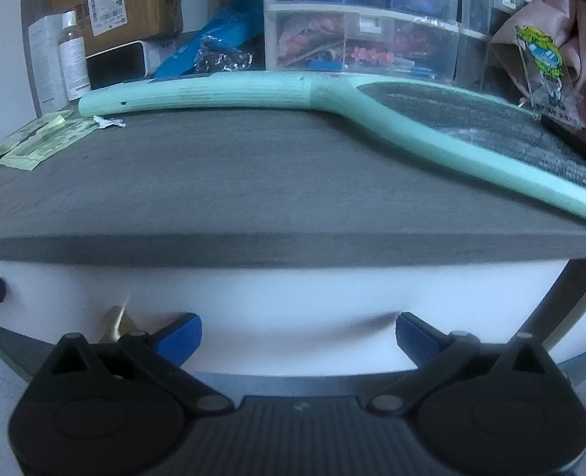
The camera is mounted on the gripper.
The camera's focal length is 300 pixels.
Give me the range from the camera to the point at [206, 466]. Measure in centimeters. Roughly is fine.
4 centimeters
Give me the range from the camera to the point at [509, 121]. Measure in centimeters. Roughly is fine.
15 centimeters
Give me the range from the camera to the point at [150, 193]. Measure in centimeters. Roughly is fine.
11 centimeters
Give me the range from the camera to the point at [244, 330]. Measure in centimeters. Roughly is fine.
12 centimeters
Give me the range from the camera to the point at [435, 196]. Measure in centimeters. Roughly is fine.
10 centimeters
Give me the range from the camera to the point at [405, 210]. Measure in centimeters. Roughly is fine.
9 centimeters
